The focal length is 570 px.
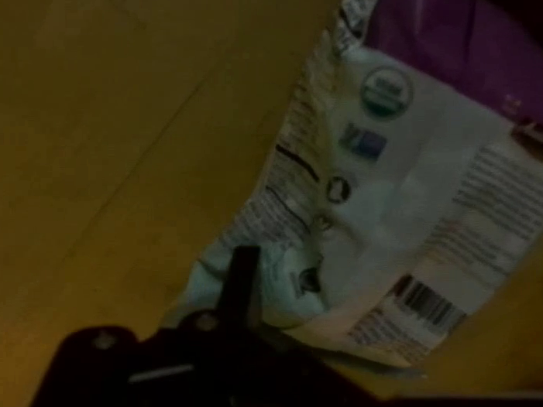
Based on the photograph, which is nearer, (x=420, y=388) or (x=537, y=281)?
(x=537, y=281)

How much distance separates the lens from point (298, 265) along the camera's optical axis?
0.514 feet

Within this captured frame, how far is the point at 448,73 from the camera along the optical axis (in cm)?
12.9

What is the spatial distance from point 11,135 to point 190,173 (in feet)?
0.19

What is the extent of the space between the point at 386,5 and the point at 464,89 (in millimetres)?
26

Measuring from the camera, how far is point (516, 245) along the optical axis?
143mm

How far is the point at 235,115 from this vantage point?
0.605ft

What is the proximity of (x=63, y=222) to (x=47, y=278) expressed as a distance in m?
0.03

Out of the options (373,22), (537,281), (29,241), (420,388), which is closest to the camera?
(373,22)

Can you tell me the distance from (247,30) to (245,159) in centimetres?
4.6

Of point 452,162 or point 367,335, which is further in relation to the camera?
point 367,335

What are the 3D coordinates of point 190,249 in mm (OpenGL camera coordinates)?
(-31, -18, -221)

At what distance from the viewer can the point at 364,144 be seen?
0.457ft

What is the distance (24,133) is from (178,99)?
0.166 feet

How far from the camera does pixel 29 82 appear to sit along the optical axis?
17.4cm

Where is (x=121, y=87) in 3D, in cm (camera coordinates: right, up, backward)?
(-4.6, 3.5, -17.6)

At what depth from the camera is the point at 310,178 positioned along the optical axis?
0.507 feet

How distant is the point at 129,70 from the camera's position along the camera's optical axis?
6.80 inches

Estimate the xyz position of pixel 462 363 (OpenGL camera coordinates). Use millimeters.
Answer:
(95, -79, -276)

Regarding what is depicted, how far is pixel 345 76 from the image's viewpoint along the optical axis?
0.441 ft

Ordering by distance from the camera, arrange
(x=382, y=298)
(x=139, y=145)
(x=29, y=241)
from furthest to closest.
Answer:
1. (x=29, y=241)
2. (x=139, y=145)
3. (x=382, y=298)

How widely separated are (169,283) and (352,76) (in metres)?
0.13
